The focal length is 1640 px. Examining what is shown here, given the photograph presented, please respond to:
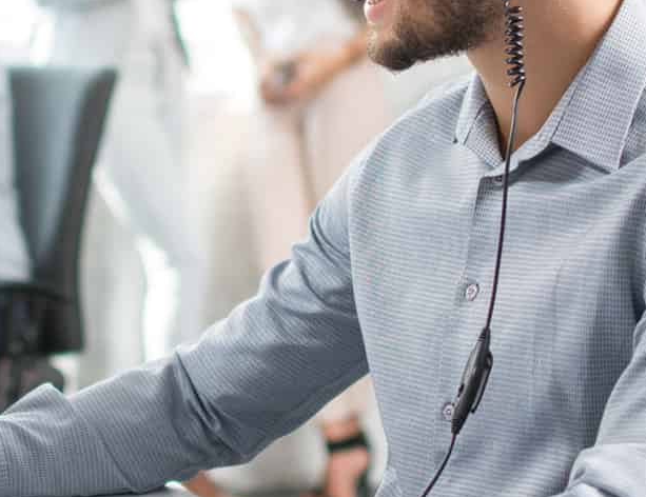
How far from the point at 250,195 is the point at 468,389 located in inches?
106

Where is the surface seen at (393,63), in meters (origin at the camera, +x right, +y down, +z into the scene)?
(0.06, -0.15, 1.29)

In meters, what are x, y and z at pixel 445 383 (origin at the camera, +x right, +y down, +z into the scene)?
(0.09, 0.10, 1.23)

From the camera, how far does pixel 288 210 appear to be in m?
3.65

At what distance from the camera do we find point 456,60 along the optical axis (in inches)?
155

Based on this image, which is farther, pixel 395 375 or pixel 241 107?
pixel 241 107

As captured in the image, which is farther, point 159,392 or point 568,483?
point 159,392

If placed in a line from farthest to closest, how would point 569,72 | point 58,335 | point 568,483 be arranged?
point 58,335
point 569,72
point 568,483

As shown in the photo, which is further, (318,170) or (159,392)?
(318,170)

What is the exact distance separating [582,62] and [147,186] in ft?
7.93

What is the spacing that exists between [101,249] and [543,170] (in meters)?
2.64

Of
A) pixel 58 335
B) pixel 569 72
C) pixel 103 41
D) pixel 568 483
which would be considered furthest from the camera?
pixel 103 41

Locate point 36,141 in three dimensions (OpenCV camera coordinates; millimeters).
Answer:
(-502, -187, 2846)

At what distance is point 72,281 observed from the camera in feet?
9.12

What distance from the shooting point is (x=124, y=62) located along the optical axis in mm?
3562

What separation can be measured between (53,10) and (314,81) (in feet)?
1.96

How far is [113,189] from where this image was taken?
3.66 meters

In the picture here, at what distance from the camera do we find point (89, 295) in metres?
3.78

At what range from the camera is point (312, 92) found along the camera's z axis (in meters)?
3.60

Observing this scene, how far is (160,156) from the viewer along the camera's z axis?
11.8 feet

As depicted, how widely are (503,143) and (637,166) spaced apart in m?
0.16

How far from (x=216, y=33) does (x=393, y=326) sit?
2.72 meters

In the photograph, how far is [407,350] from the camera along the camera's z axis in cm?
126
